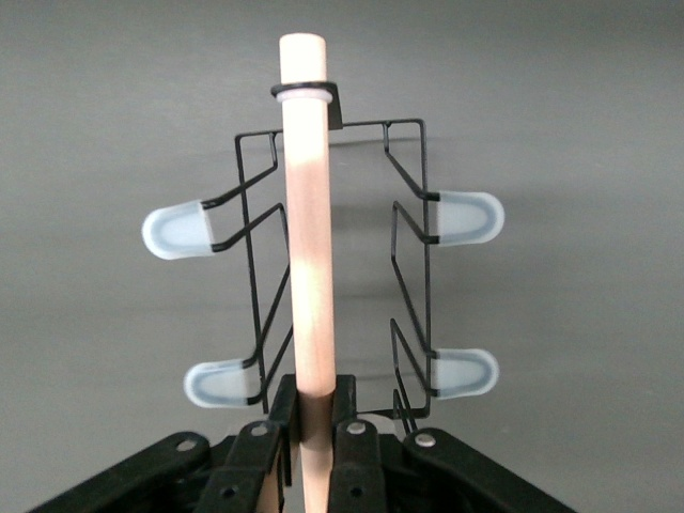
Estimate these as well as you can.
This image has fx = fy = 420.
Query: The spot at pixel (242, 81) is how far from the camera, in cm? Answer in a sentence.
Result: The depth of the spot at pixel (242, 81) is 35.4cm.
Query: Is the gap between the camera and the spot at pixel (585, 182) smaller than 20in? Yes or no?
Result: Yes.
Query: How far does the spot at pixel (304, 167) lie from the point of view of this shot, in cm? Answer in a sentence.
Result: The distance from the camera to the spot at pixel (304, 167) is 13.1cm.
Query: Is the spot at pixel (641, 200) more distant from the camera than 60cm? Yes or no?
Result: No.
